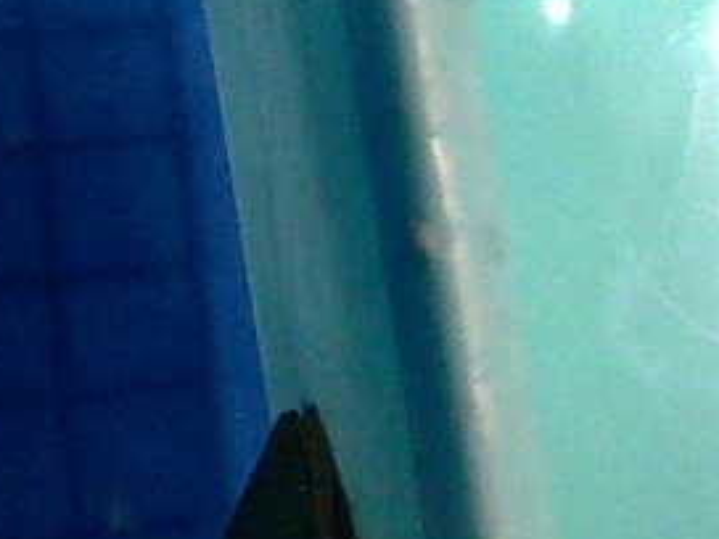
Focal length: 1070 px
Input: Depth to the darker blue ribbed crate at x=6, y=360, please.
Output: It's about 22.8 cm away.
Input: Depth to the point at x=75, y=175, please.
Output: It's about 23.5 cm away.
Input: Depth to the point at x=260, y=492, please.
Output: It's about 8.7 cm away.
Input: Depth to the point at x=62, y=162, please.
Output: It's about 23.5 cm away.
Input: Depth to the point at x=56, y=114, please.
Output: It's about 23.6 cm away.
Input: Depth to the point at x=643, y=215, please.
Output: It's about 15.8 cm away.
